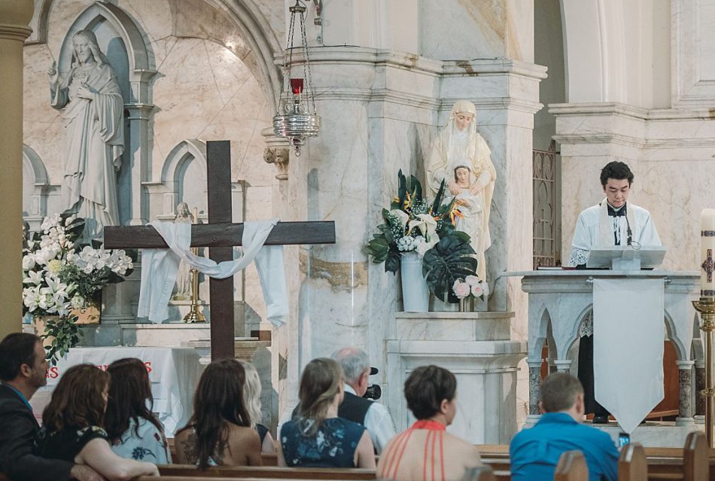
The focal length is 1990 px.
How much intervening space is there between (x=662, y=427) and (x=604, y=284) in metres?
1.08

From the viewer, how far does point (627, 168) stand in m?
12.2

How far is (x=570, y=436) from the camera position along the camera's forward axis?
739 centimetres

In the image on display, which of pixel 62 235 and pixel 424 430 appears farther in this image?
pixel 62 235

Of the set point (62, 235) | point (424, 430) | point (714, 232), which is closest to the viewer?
point (424, 430)

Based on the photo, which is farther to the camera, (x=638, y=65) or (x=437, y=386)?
(x=638, y=65)

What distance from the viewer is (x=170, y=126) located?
55.6 ft

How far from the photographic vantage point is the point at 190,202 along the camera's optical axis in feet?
55.0

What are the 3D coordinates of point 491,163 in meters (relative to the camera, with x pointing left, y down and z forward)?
(-0.95, -0.54, 14.07)

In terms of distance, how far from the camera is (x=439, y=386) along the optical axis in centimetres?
741

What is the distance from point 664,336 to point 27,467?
6875 millimetres

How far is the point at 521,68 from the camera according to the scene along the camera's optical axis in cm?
1447

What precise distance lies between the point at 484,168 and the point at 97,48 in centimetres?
424

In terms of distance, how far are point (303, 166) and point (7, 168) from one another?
4.12 metres

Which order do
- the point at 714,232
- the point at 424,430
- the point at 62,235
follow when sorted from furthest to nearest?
the point at 62,235 > the point at 714,232 > the point at 424,430

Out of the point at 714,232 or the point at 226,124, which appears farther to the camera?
the point at 226,124

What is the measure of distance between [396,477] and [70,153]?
9.74m

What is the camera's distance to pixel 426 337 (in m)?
13.8

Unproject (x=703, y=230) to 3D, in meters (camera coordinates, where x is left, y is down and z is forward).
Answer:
(-2.13, -0.06, 12.25)

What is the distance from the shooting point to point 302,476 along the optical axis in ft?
24.7

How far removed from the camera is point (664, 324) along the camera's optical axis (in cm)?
1218

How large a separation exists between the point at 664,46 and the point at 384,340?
5533 millimetres

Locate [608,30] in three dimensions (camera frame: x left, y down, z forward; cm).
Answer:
(-219, -184, 1740)
